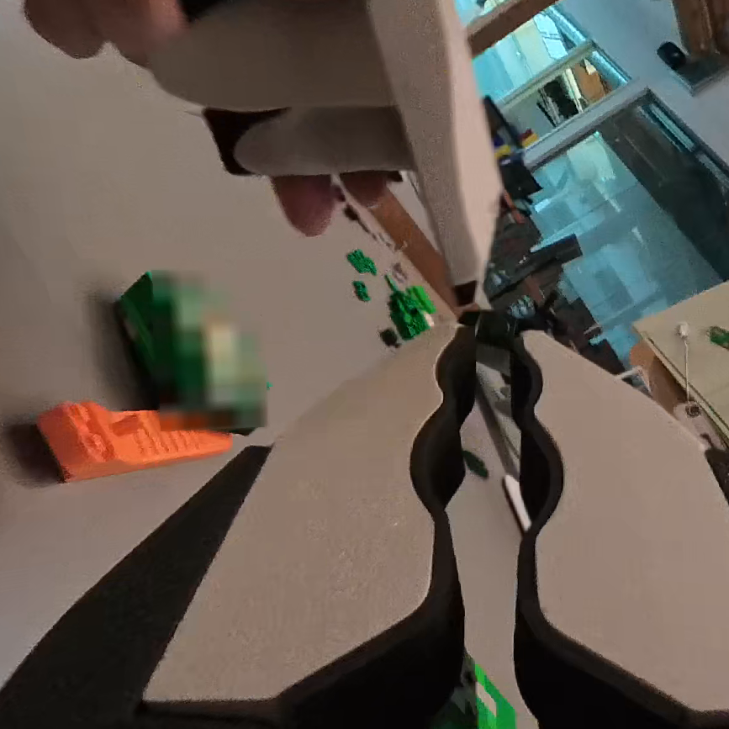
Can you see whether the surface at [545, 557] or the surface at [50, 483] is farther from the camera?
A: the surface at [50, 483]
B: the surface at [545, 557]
A
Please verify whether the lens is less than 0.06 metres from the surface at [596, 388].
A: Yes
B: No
B
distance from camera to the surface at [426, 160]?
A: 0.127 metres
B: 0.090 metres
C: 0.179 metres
A
